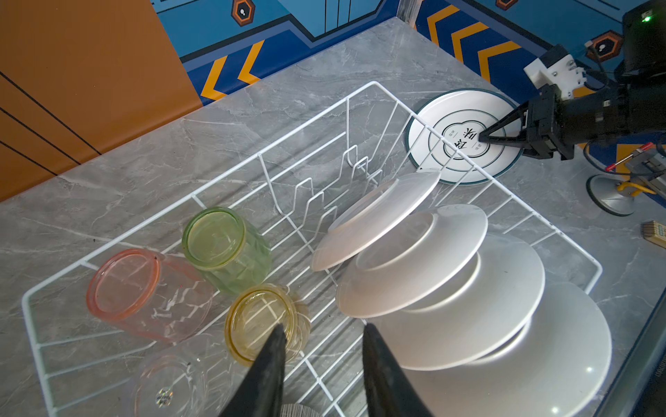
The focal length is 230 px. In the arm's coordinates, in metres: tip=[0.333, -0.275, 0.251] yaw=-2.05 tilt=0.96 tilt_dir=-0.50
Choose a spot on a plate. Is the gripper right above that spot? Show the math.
Plate: at (417, 256)
Going straight down, the gripper lands at: (316, 339)
Error right in the image ≈ 0.087 m
Error up in the image ≈ 0.060 m
Image right, in the arm's axes = (cos(yaw), sin(yaw)) = (cos(-2.05), sin(-2.05)) = (-0.461, -0.887)
Image up, in the arm's axes = (-sin(yaw), cos(yaw)) = (0.887, -0.461)
Move = error right × image right + error up × image up = 0.087 × (-0.461, -0.887) + 0.060 × (0.887, -0.461) = (0.013, -0.105) m
Goal = tip + move = (0.333, -0.275) + (0.013, -0.105) = (0.346, -0.380) m
Length of the move = √(0.013² + (-0.105)²) = 0.106 m
Lined up (within 0.02 m)? 0.106 ≥ 0.02, so no
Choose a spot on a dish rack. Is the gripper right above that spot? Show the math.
Dish rack: at (350, 154)
Going straight down, the gripper lands at: (316, 339)
Error right in the image ≈ 0.058 m
Error up in the image ≈ 0.278 m
Image right, in the arm's axes = (cos(yaw), sin(yaw)) = (cos(-2.05), sin(-2.05)) = (-0.461, -0.887)
Image up, in the arm's axes = (-sin(yaw), cos(yaw)) = (0.887, -0.461)
Move = error right × image right + error up × image up = 0.058 × (-0.461, -0.887) + 0.278 × (0.887, -0.461) = (0.220, -0.180) m
Goal = tip + move = (0.333, -0.275) + (0.220, -0.180) = (0.553, -0.455) m
Length of the move = √(0.220² + (-0.180)²) = 0.284 m
Lined up (within 0.02 m)? 0.284 ≥ 0.02, so no
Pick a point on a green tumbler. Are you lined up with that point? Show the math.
Green tumbler: at (225, 248)
Going straight down, the gripper lands at: (316, 339)
Error right in the image ≈ -0.092 m
Error up in the image ≈ 0.075 m
Image right, in the arm's axes = (cos(yaw), sin(yaw)) = (cos(-2.05), sin(-2.05)) = (-0.461, -0.887)
Image up, in the arm's axes = (-sin(yaw), cos(yaw)) = (0.887, -0.461)
Move = error right × image right + error up × image up = -0.092 × (-0.461, -0.887) + 0.075 × (0.887, -0.461) = (0.109, 0.047) m
Goal = tip + move = (0.333, -0.275) + (0.109, 0.047) = (0.442, -0.228) m
Length of the move = √(0.109² + 0.047²) = 0.119 m
Lined up (within 0.02 m)? 0.119 ≥ 0.02, so no
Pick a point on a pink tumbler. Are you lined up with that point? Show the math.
Pink tumbler: at (149, 293)
Going straight down, the gripper lands at: (316, 339)
Error right in the image ≈ -0.154 m
Error up in the image ≈ 0.035 m
Image right, in the arm's axes = (cos(yaw), sin(yaw)) = (cos(-2.05), sin(-2.05)) = (-0.461, -0.887)
Image up, in the arm's axes = (-sin(yaw), cos(yaw)) = (0.887, -0.461)
Move = error right × image right + error up × image up = -0.154 × (-0.461, -0.887) + 0.035 × (0.887, -0.461) = (0.102, 0.120) m
Goal = tip + move = (0.333, -0.275) + (0.102, 0.120) = (0.435, -0.155) m
Length of the move = √(0.102² + 0.120²) = 0.157 m
Lined up (within 0.02 m)? 0.157 ≥ 0.02, so no
